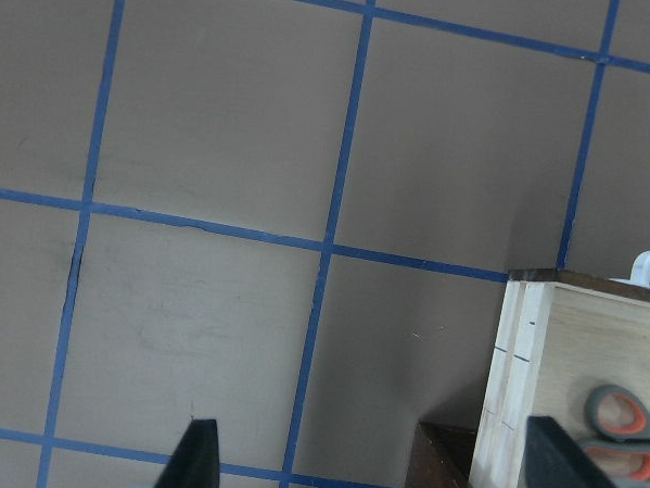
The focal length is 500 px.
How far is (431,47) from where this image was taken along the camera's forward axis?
1.656 ft

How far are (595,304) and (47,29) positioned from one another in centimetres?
55.9

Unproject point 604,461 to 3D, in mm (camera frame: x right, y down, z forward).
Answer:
(224, 173, 396)

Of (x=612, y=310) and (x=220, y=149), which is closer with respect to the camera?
(x=612, y=310)

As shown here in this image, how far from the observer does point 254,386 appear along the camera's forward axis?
51.1 cm

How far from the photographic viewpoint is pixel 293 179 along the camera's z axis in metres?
0.505

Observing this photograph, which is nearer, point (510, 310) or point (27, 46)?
point (510, 310)

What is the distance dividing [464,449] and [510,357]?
0.472 ft

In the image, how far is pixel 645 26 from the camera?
51.3 centimetres

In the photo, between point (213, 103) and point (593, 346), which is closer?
point (593, 346)

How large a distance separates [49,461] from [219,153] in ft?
1.159

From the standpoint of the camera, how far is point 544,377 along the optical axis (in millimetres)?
401

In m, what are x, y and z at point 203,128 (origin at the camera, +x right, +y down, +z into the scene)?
(-0.120, -0.114, 0.499)

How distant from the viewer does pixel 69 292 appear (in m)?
0.500

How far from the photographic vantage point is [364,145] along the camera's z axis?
0.506 m

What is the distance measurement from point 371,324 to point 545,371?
17.2 centimetres

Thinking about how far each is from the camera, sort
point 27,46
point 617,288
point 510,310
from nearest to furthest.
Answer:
1. point 617,288
2. point 510,310
3. point 27,46

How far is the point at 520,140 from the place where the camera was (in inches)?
20.15

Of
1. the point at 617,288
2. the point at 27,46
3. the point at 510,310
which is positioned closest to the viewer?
the point at 617,288

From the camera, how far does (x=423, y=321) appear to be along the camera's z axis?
51.5 cm

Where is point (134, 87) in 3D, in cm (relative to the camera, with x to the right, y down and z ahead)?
(-18.7, -15.3, 49.5)

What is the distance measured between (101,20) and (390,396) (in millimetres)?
472

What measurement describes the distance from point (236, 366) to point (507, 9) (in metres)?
0.455
